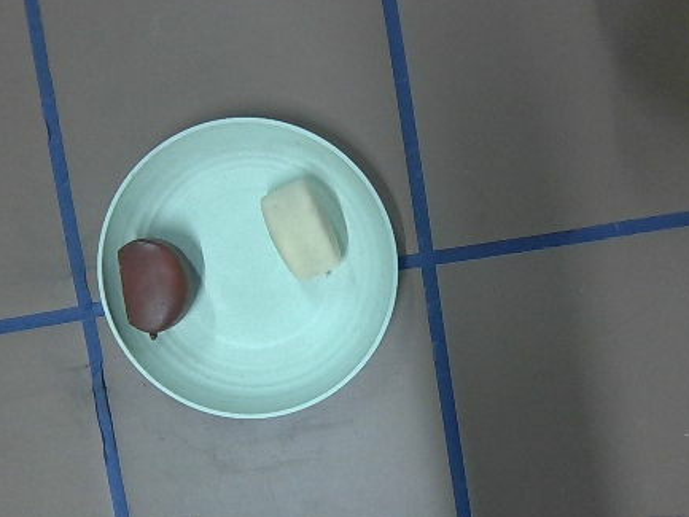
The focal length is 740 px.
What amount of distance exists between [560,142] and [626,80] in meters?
0.06

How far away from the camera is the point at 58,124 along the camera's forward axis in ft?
1.70

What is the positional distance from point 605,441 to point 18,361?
16.45 inches

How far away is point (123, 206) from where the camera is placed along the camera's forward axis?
494mm

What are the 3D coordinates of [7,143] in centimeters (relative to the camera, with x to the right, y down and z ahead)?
(-23.5, -8.0, 52.0)

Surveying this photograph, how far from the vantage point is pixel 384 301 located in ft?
1.62

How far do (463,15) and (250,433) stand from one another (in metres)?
0.32

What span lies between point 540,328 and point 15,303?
369mm

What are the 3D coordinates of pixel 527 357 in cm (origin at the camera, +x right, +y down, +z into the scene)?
(12.7, 6.8, 50.6)

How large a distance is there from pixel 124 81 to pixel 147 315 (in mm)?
164

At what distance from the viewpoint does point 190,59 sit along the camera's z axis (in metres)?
0.51

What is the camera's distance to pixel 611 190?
49.6cm

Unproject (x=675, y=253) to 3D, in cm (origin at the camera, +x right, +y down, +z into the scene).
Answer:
(22.5, -0.3, 49.6)

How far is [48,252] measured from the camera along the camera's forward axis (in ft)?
1.71

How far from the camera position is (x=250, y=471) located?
0.52 metres

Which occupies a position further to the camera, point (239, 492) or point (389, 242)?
point (239, 492)

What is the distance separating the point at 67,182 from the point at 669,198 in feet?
1.36

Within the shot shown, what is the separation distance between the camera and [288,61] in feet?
1.66

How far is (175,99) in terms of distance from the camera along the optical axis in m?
0.51

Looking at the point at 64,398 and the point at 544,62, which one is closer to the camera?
the point at 544,62
